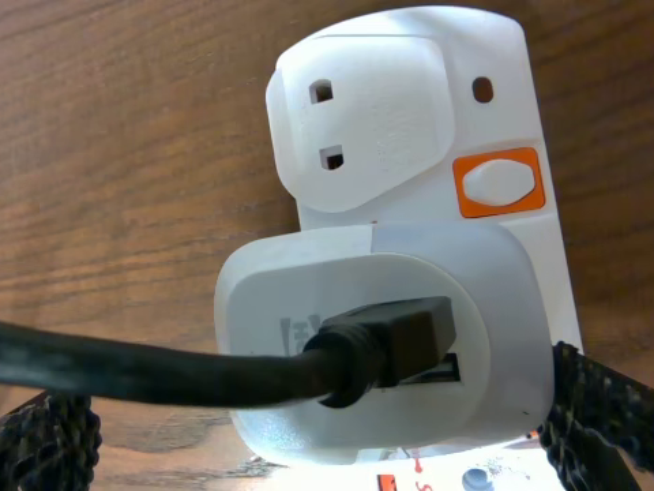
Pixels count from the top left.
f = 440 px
Can you tell me the distance from the gripper's fingers to the white adapter located at column 408, row 134? Round it.
Answer: It measures 0.07 m.
